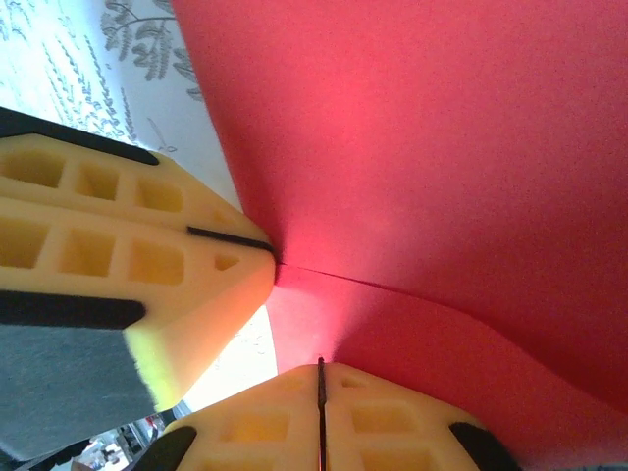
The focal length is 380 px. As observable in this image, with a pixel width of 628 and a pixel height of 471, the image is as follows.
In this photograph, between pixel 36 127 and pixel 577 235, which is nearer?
pixel 577 235

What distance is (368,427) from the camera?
2.82 inches

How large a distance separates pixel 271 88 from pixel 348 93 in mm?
20

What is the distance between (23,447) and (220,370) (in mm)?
102

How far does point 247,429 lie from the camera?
71mm

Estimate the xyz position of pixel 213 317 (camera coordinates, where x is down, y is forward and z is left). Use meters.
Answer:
(0.017, 0.078, 0.021)

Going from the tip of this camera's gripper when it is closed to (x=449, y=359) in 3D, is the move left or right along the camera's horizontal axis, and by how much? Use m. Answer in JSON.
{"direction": "right", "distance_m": 0.022}

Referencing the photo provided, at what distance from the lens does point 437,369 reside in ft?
0.224

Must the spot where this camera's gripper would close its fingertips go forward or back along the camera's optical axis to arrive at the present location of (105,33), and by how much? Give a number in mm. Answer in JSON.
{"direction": "forward", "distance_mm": 31}

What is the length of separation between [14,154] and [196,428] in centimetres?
6.3

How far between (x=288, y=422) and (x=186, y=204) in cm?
5.1

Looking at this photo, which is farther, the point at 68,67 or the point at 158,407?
the point at 68,67

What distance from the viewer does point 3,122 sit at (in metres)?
0.078

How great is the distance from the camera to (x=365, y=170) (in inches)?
2.52

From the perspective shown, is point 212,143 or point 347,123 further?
point 212,143

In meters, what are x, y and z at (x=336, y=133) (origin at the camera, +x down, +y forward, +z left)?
(-0.018, 0.066, -0.003)

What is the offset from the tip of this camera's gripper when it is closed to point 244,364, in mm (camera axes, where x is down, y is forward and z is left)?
(15, 56, 29)

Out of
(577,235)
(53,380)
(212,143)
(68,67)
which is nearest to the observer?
(577,235)

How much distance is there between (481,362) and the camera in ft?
0.199

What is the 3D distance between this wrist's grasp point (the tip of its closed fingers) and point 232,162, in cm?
5.8

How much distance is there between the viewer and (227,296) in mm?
78

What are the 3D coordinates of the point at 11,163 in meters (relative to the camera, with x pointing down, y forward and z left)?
(-0.014, 0.074, 0.059)

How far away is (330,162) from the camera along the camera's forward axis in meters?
0.070

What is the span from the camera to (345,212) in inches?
2.78

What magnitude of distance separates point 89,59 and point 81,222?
0.357 ft

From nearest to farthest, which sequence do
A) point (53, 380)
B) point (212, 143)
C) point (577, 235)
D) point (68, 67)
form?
point (577, 235) < point (53, 380) < point (212, 143) < point (68, 67)

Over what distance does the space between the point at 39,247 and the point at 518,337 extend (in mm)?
79
